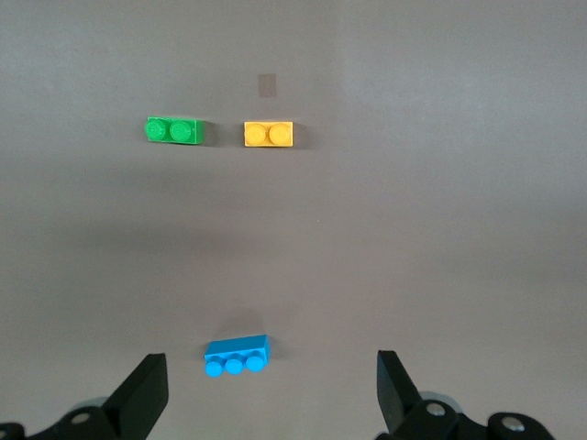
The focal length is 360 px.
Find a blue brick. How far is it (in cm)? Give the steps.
Position in the image: (236, 356)
Endpoints: (204, 360), (270, 351)
Span in pixels = √((270 - 204)² + (360 - 351)²) = 67 px
True span ≈ 10.0 cm
Depth = focal length × true span / span in pixels = 360 × 10.0 / 67 = 53.7 cm
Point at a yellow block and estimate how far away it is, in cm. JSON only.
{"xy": [268, 134], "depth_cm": 45.9}
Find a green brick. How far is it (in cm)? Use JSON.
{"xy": [173, 130], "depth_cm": 44.1}
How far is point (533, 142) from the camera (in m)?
0.496
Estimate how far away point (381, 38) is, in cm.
46.5
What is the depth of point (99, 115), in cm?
49.0
